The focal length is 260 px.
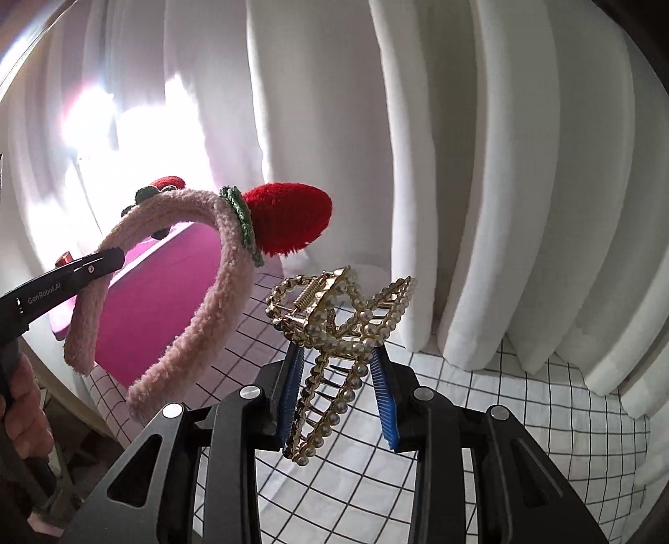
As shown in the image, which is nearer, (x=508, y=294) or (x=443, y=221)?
(x=508, y=294)

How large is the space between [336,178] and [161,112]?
1.409 feet

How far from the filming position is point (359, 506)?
0.630 feet

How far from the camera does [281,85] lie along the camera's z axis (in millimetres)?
222

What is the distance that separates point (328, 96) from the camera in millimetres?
243

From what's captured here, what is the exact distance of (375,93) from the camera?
22.6 centimetres

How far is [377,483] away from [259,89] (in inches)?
17.78

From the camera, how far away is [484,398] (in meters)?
0.272

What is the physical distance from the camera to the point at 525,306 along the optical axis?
292mm

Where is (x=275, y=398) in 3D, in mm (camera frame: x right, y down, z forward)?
(-21, 38, 78)

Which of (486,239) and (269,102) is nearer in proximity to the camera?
(486,239)

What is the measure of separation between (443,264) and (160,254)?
371 millimetres

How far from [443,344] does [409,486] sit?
194mm

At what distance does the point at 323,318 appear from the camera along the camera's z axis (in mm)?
102

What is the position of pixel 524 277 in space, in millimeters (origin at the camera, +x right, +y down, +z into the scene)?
(181, -6, 206)

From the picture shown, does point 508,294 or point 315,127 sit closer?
point 508,294

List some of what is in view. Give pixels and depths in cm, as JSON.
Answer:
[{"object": "gold pearl hair clip", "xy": [335, 335], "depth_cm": 10.6}]

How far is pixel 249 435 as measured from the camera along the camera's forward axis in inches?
2.50
